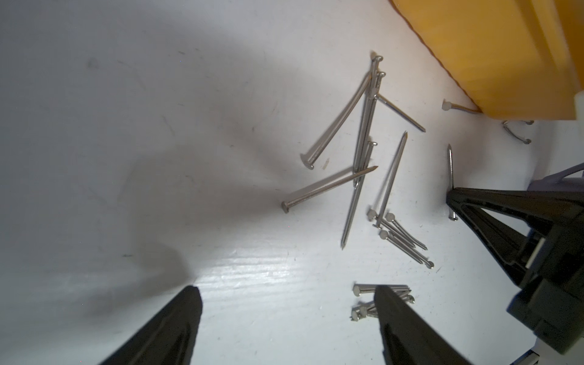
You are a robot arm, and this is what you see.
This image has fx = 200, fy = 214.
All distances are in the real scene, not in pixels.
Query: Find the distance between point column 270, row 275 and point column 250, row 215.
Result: About 4 cm, straight-line.
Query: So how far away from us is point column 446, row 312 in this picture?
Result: Around 24 cm.
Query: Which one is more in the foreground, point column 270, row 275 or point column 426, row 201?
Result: Looks like point column 270, row 275.
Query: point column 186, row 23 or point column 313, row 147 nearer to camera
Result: Going with point column 186, row 23.
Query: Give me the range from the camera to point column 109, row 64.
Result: Around 8 cm.
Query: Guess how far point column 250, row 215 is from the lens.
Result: That's 11 cm.
